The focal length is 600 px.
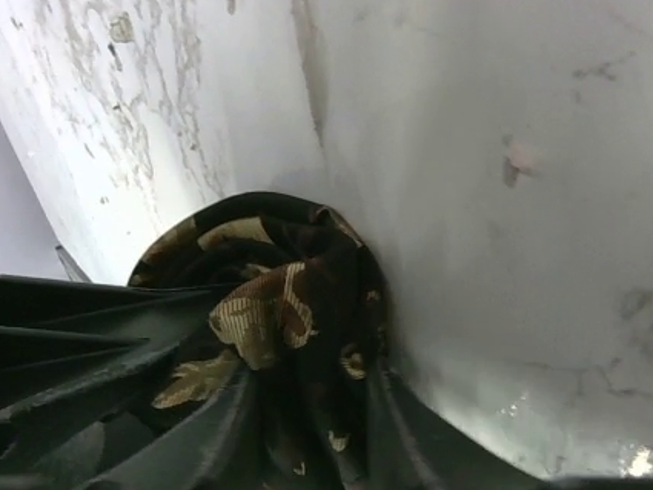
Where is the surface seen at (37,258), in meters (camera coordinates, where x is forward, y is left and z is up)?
(0.754, 0.365, -0.018)

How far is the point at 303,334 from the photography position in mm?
131

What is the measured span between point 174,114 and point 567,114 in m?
0.153

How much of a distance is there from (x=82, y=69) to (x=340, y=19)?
0.203 metres

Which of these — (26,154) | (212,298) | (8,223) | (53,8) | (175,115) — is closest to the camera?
(212,298)

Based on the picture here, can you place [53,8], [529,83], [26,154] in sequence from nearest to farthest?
1. [529,83]
2. [53,8]
3. [26,154]

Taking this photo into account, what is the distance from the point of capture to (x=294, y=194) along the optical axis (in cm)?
16.2

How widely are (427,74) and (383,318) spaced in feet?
0.208

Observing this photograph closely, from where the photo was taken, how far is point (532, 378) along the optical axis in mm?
115

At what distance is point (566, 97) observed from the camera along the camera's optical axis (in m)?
0.083

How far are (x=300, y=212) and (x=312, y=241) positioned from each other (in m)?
0.012

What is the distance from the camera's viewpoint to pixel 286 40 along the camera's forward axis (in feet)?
0.438

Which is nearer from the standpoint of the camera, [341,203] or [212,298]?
[341,203]

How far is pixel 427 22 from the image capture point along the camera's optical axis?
98 millimetres

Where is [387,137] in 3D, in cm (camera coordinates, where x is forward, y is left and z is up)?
(11.9, -1.2, 2.1)

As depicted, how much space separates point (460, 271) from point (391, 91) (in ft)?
0.121

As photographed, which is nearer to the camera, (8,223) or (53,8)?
(53,8)

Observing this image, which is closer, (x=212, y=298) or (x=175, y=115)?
(x=212, y=298)

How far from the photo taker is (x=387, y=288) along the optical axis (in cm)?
14.4

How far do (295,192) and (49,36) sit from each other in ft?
0.681

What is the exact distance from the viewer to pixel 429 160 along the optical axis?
0.367 feet

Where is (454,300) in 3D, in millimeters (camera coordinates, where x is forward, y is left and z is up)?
(125, -27, -12)

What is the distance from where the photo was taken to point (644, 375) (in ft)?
0.303
